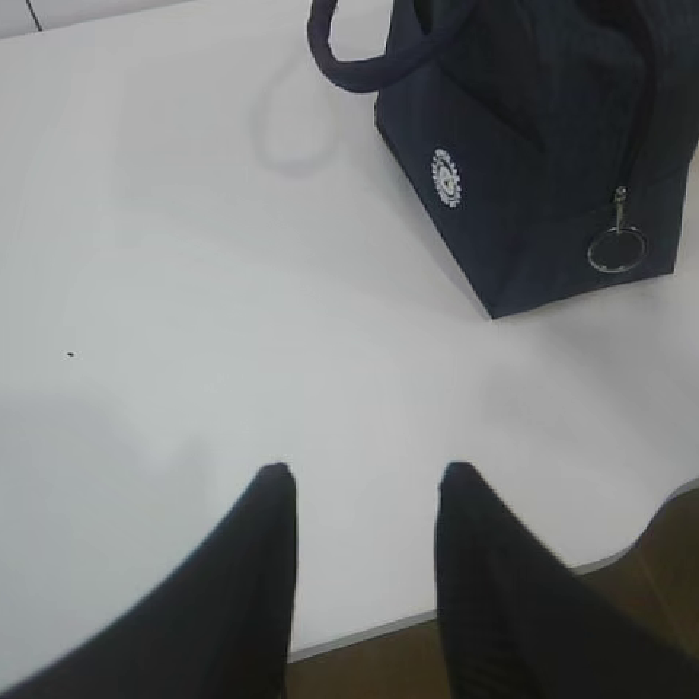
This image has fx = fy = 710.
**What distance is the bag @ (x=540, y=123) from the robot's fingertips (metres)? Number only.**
0.265

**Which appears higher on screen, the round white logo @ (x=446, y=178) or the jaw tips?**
the round white logo @ (x=446, y=178)

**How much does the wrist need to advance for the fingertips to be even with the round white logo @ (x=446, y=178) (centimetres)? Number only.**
33.2

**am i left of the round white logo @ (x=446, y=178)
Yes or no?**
yes

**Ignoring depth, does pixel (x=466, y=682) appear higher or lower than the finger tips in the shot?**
lower

